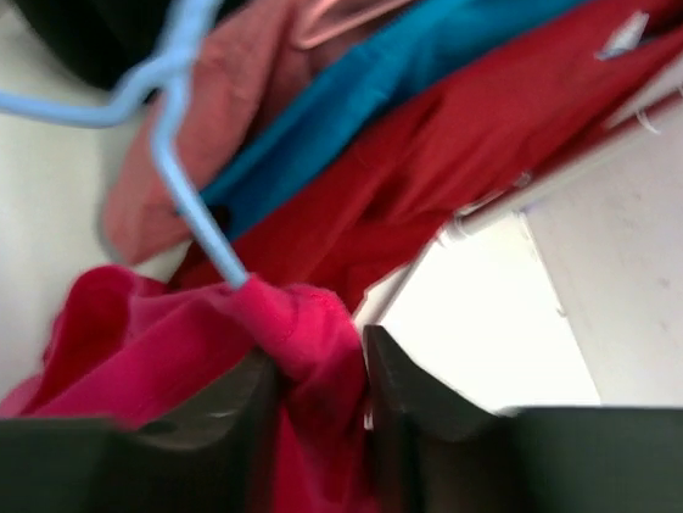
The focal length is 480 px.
<question>Is the distance from the camera to the spot at pixel x=242, y=102 smaller than the distance from the camera to the spot at pixel x=634, y=324? Return a boolean.</question>
<answer>true</answer>
<question>Compare the spot at pixel x=65, y=429 with the spot at pixel x=287, y=301: which one is closer to the camera?</question>
<answer>spot at pixel x=65, y=429</answer>
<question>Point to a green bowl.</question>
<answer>not found</answer>
<question>How far off is the shirt at pixel x=189, y=350 from whoever took this picture, in cm?</question>
<answer>14.7</answer>
